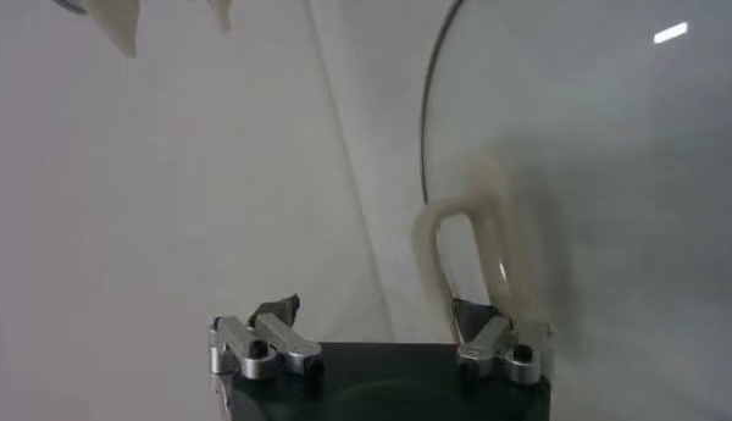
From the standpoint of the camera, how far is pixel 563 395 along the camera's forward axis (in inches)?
9.52

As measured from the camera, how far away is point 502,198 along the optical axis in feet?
0.805

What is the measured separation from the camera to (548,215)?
21.1 cm

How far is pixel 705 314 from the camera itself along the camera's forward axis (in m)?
0.146

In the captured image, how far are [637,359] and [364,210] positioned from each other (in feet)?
1.399

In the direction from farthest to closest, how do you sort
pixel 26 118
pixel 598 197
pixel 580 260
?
pixel 26 118
pixel 580 260
pixel 598 197

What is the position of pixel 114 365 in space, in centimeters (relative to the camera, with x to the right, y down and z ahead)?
(-33.6, 20.7, 53.1)

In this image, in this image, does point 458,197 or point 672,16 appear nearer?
point 672,16

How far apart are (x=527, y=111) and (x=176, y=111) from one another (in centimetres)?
48.4

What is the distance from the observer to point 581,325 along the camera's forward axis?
8.27 inches

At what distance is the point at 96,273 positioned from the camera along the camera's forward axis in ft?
1.715

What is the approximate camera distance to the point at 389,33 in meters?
0.332

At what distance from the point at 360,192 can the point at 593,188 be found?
40.6 centimetres

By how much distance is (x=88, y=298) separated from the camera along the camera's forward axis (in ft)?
1.711

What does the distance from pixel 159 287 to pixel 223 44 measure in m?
0.344

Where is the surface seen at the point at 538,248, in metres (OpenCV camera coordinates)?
(0.097, 0.021, 0.226)

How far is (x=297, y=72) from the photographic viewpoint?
573 mm

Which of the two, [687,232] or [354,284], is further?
[354,284]

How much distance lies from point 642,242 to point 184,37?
0.575 m

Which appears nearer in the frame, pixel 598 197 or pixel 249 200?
pixel 598 197

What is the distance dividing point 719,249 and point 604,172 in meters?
0.049

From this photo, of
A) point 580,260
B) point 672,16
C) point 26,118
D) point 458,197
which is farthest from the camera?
point 26,118

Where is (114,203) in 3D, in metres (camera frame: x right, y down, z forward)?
(-0.333, -0.010, 0.525)
